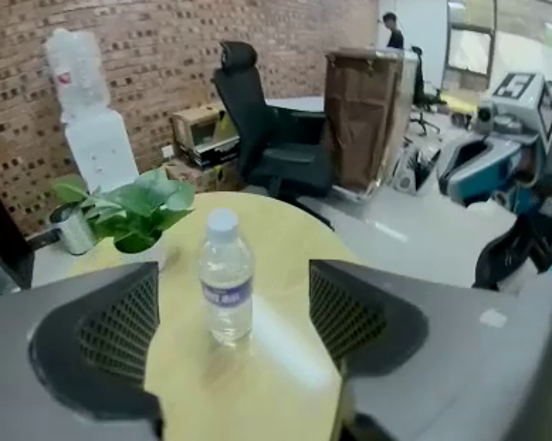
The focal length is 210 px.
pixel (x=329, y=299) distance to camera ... 3 inches.
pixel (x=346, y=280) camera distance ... 3 inches.
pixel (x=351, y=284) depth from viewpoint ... 3 inches.
